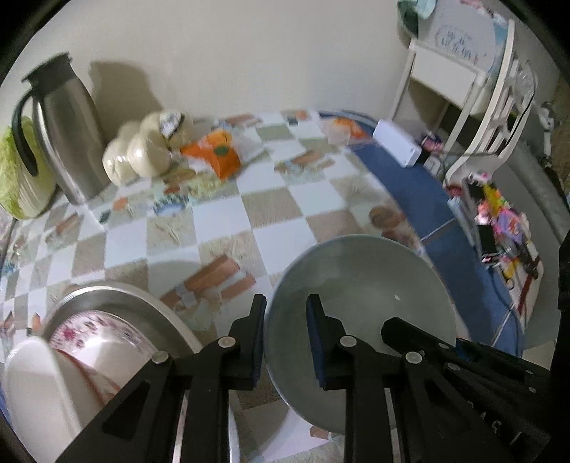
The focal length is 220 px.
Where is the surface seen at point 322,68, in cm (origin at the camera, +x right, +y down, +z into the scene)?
(8.5, -39.2, 36.6)

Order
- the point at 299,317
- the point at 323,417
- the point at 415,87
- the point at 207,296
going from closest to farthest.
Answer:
the point at 323,417, the point at 299,317, the point at 207,296, the point at 415,87

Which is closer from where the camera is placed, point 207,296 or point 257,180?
point 207,296

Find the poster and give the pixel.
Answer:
(460, 39)

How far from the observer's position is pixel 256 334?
0.286 ft

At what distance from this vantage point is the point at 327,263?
0.14 meters

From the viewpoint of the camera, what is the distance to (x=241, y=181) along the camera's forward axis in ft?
0.98

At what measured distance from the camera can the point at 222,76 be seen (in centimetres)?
32.3

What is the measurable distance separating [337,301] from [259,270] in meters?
0.10

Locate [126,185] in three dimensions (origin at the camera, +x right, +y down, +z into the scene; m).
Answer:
(-0.259, -0.096, 0.281)

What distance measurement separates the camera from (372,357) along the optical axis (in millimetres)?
66

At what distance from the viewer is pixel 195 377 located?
57mm

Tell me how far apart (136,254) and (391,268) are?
0.876ft

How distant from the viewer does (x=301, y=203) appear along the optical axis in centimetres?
28.4

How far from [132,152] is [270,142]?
0.23 metres

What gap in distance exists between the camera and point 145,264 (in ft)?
0.71

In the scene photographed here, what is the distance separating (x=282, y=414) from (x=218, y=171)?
0.30 metres

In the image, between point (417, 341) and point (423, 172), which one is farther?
point (423, 172)
